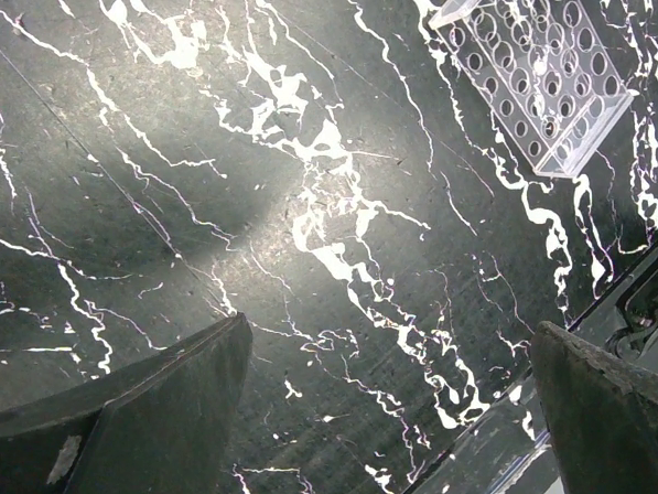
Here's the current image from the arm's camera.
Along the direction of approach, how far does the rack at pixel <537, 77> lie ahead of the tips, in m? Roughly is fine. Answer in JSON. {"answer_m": 0.22}
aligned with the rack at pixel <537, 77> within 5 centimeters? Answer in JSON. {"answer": false}
